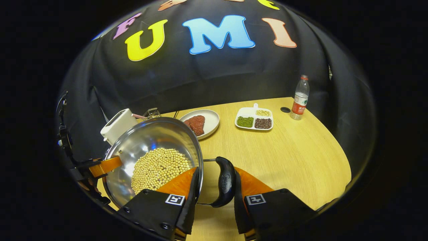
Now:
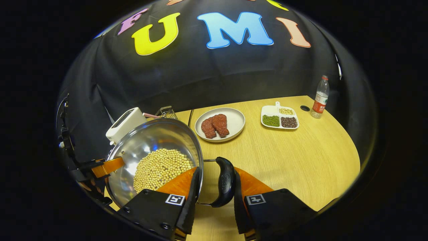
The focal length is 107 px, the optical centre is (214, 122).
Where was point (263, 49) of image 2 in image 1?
[244, 52]
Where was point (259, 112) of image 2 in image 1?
[236, 114]
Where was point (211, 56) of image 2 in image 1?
[194, 61]
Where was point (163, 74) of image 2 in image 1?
[151, 78]
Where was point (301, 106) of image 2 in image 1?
[281, 108]
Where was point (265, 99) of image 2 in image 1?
[246, 102]
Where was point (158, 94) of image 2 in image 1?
[147, 96]
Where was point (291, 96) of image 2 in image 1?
[273, 98]
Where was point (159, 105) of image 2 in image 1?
[147, 107]
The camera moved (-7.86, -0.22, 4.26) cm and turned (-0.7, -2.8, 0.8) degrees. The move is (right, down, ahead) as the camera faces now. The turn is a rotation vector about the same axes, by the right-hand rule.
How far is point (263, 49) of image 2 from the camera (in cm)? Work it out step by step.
In image 1: (244, 52)
Lens distortion: too large to triangulate
Estimated depth ≈ 38.8 cm
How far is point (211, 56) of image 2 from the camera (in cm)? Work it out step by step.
In image 1: (194, 61)
Lens distortion: too large to triangulate
Estimated depth ≈ 44.4 cm
